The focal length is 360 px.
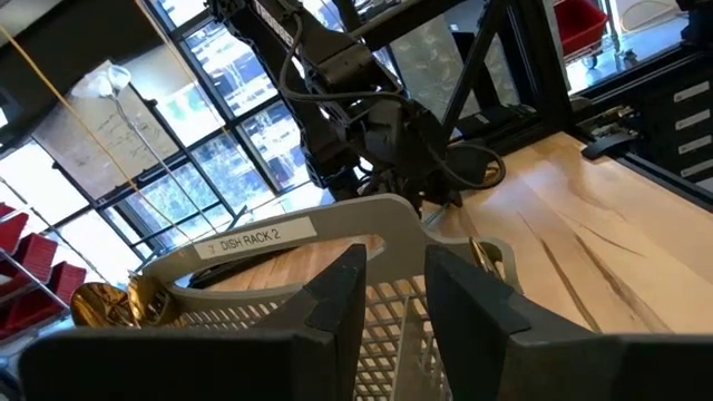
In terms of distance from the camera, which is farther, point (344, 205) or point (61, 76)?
point (61, 76)

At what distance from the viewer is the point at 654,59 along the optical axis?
56.5cm

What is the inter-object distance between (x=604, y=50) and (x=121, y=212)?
428.1 centimetres

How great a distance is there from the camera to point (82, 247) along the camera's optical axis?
355.6 centimetres

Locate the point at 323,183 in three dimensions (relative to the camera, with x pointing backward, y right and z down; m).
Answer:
(-0.609, -0.061, -0.035)

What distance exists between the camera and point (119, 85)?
276.0cm

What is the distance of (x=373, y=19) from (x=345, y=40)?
21.06 inches

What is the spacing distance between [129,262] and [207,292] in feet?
14.00

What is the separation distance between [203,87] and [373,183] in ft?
10.11

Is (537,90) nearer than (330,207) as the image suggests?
No

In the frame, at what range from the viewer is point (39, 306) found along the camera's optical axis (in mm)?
3042

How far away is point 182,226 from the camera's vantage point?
141.97 inches

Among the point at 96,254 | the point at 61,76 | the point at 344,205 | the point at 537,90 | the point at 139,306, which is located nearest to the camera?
the point at 344,205

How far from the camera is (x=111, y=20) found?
2748 mm

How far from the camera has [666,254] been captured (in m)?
0.31

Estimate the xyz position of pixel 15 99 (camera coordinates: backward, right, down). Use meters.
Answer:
(-2.966, -2.863, -0.868)

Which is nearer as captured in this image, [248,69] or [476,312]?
[476,312]

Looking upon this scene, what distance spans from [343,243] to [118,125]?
3.26 m

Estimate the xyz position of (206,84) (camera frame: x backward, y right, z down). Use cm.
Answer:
(-311.1, -132.9, -104.3)

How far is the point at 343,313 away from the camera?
2.57 inches

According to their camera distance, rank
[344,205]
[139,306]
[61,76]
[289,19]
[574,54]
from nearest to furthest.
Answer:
[344,205]
[139,306]
[289,19]
[574,54]
[61,76]

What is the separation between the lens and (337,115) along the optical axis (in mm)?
403

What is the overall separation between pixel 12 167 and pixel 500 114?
4.33 metres
